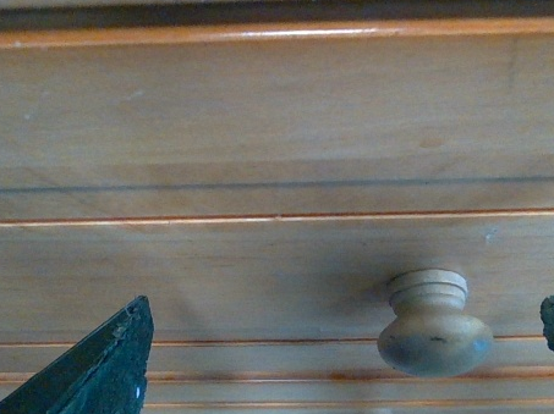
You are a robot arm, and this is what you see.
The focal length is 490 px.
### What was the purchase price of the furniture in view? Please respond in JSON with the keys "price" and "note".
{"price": null, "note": "The purchase price cannot be determined from the photo."}

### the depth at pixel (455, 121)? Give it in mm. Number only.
69

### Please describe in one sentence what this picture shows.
The picture shows a close view of a wooden furniture front with a rounded knob, with dark gripper fingers visible at the edges of the frame.

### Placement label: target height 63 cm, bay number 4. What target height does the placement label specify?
The label specifies a target height of 63 cm.

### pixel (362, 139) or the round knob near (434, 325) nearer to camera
pixel (362, 139)

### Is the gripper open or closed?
The gripper is open.

